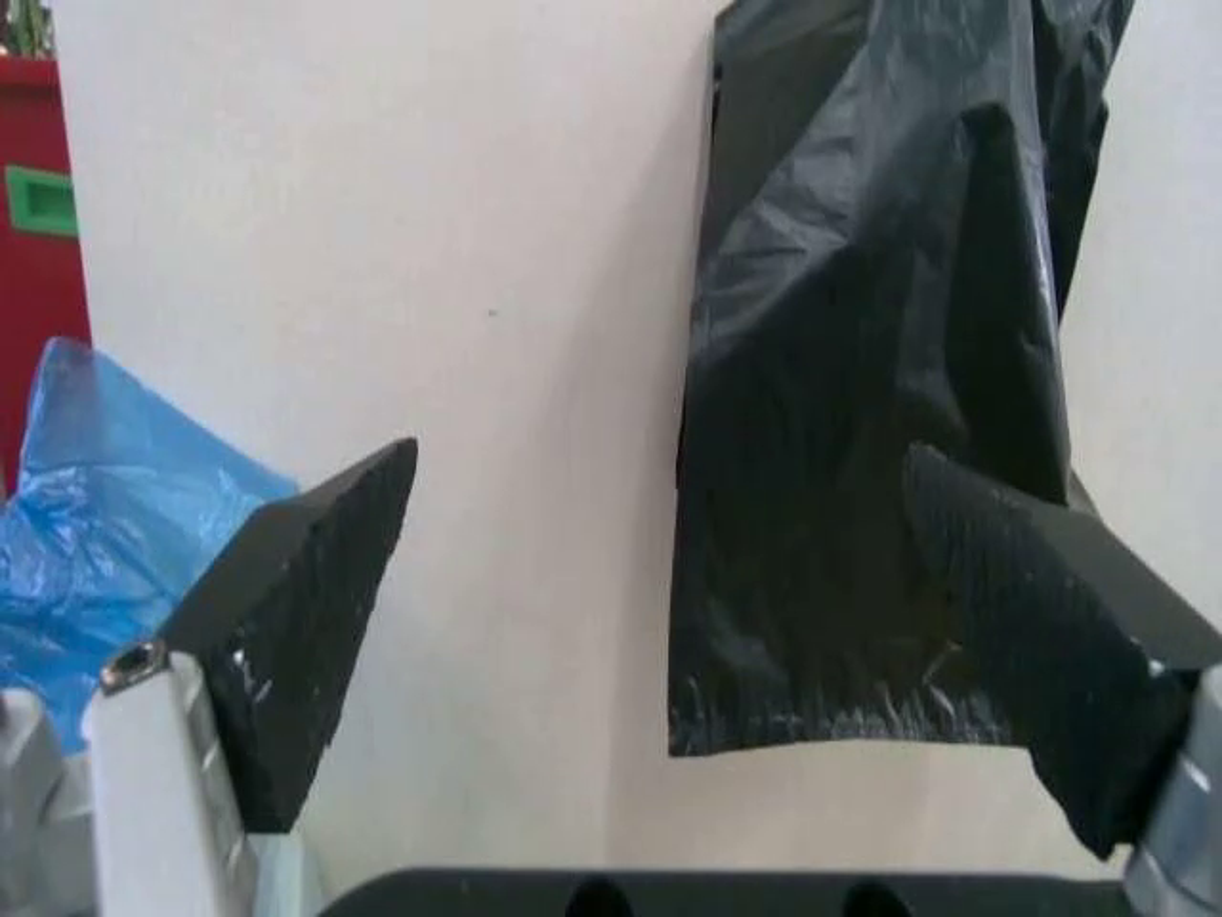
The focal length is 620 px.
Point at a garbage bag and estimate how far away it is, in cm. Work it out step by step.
Location: (905, 153)
Endpoints: (687, 358), (1062, 391)
Size in the image = sqrt((1062 - 687)**2 + (391 - 358)**2) = 376 px
Actual size ~ 22.5 cm
Depth = focal length * actual size / size in the image = 620 * 22.5 / 376 = 37.1 cm
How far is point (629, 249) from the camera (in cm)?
46.6
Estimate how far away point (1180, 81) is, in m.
0.491
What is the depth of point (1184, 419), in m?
0.575
